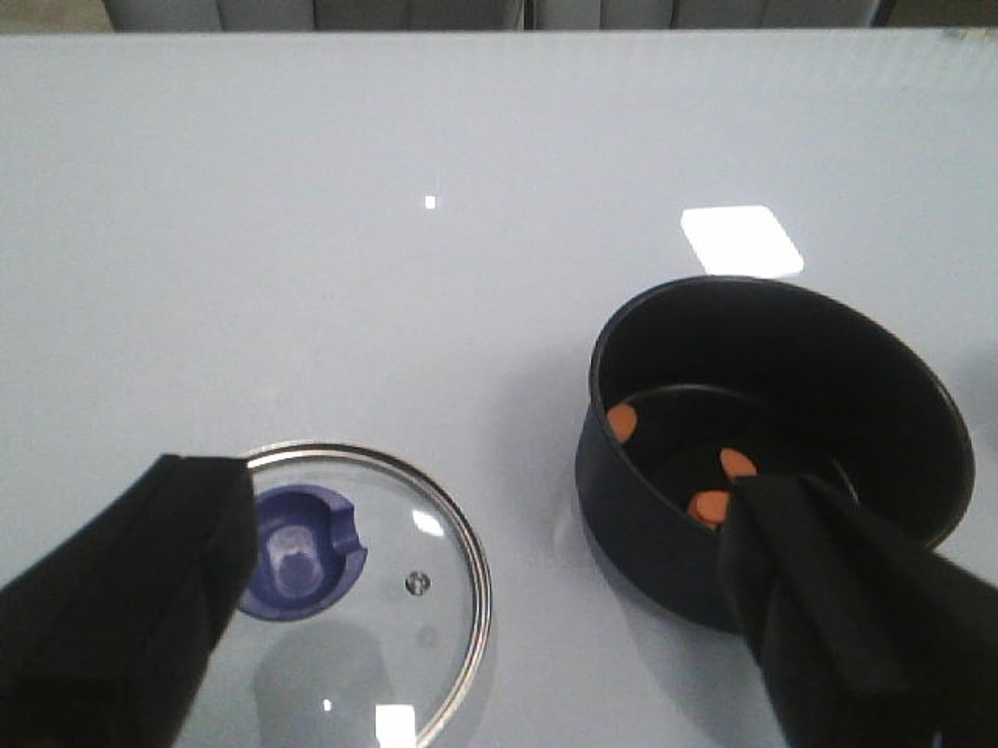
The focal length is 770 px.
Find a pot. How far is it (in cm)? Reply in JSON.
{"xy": [655, 532], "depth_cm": 32.8}
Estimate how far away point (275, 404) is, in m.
0.44
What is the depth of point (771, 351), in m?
0.43
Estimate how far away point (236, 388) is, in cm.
44.2
